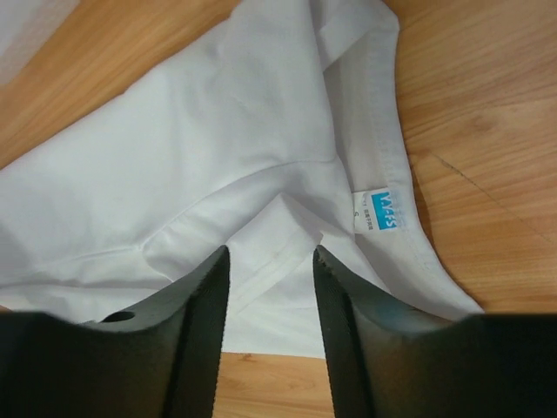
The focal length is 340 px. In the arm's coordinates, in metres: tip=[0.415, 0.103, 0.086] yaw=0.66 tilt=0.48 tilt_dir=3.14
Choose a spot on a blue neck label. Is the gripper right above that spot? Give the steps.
Blue neck label: at (383, 213)
Spot straight below the gripper: (312, 188)
Gap right in the image ≈ 0.042 m
Gap up in the image ≈ -0.008 m
Image right, in the arm's axes = (cos(yaw), sin(yaw)) = (cos(0.66), sin(0.66)) = (0.790, 0.613)
Image up, in the arm's axes = (-sin(yaw), cos(yaw)) = (-0.613, 0.790)
Move = gap right × image right + gap up × image up = 0.042 × (0.790, 0.613) + (-0.008) × (-0.613, 0.790) = (0.038, 0.019) m
Target = tip + move = (0.415, 0.103) + (0.038, 0.019) = (0.453, 0.122) m
Length of the move = √(0.038² + 0.019²) = 0.042 m
Lined up (within 0.02 m)? 0.042 ≥ 0.02, so no
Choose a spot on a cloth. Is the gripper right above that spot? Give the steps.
Cloth: at (218, 157)
Spot straight below the gripper: (312, 188)
Gap right in the image ≈ -0.061 m
Gap up in the image ≈ 0.011 m
Image right, in the arm's axes = (cos(yaw), sin(yaw)) = (cos(0.66), sin(0.66)) = (0.790, 0.613)
Image up, in the arm's axes = (-sin(yaw), cos(yaw)) = (-0.613, 0.790)
Move = gap right × image right + gap up × image up = -0.061 × (0.790, 0.613) + 0.011 × (-0.613, 0.790) = (-0.055, -0.029) m
Target = tip + move = (0.415, 0.103) + (-0.055, -0.029) = (0.360, 0.074) m
Length of the move = √((-0.055)² + (-0.029)²) = 0.062 m
Lined up (within 0.02 m)? 0.062 ≥ 0.02, so no
